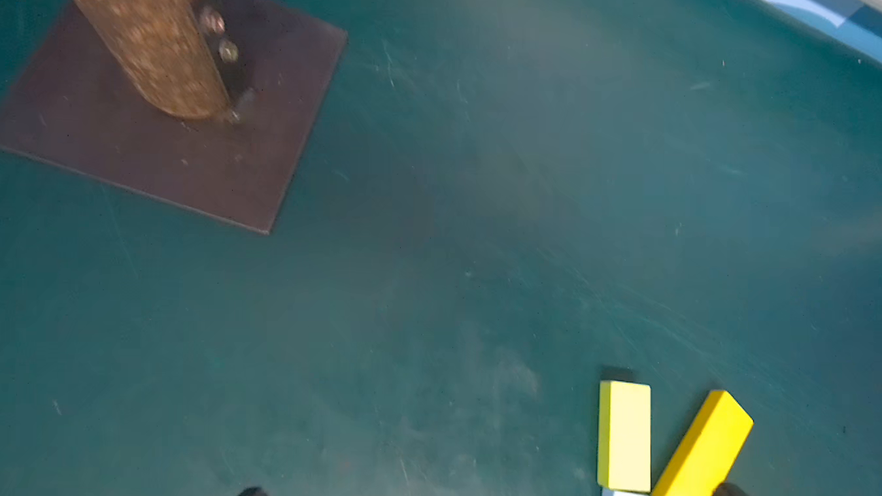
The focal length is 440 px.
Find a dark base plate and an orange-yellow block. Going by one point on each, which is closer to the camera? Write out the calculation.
Dark base plate: pixel (72, 117), depth ≈ 23.3 cm
Orange-yellow block: pixel (699, 465), depth ≈ 28.1 cm
Depths: 23.3 < 28.1
Closer to the camera: dark base plate
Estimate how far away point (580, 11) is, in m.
0.35
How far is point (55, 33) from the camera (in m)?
0.24
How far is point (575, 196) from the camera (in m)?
0.31
